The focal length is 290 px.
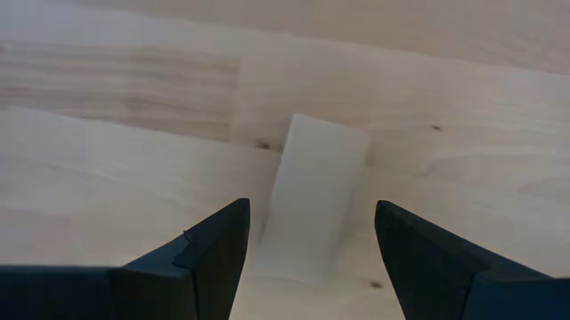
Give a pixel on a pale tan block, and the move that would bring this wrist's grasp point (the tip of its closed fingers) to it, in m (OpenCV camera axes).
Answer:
[311,200], offset (0.000, -0.002, 0.019)

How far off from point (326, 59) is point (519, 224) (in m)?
0.106

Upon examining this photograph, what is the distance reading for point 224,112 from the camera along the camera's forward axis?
0.132 metres

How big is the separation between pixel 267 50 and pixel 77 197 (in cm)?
12.1

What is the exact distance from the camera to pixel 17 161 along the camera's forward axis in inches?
5.86

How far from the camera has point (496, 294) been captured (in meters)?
0.052

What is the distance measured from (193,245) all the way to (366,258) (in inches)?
3.38

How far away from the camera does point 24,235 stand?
15.2cm

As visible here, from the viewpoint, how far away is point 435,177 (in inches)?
4.76

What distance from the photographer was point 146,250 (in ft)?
0.470

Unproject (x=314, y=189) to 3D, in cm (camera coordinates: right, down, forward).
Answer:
(1.2, 1.2, 12.8)

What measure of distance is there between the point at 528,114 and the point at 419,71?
46 mm

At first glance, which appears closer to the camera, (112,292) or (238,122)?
(112,292)

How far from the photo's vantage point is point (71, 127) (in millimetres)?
143

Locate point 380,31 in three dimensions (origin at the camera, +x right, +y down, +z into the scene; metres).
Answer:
(0.039, -0.055, 0.119)

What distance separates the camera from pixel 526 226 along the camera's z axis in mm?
118

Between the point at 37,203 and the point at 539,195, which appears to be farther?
the point at 37,203

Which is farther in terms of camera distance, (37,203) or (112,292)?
(37,203)
